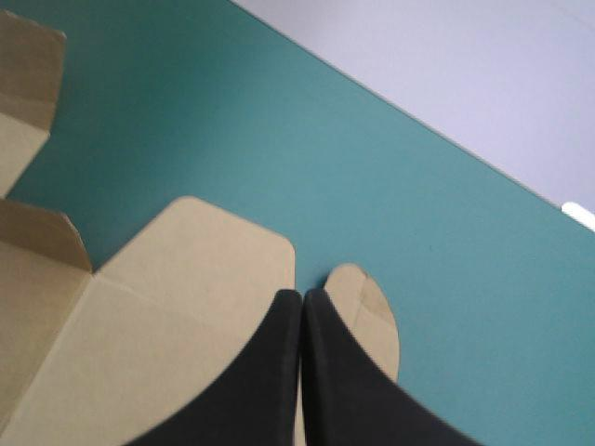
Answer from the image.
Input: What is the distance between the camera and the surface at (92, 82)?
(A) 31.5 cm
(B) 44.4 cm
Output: (B) 44.4 cm
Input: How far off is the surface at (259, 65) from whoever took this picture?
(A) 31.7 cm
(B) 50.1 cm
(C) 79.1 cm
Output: (B) 50.1 cm
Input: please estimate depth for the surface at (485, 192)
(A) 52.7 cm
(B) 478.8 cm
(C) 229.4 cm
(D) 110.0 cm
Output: (A) 52.7 cm
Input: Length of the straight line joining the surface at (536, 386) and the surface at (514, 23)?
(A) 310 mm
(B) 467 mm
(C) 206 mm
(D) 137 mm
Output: (B) 467 mm
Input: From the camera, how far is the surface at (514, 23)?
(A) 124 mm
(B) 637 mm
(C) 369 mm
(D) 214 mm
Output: (B) 637 mm
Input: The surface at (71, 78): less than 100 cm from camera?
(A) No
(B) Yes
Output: (B) Yes
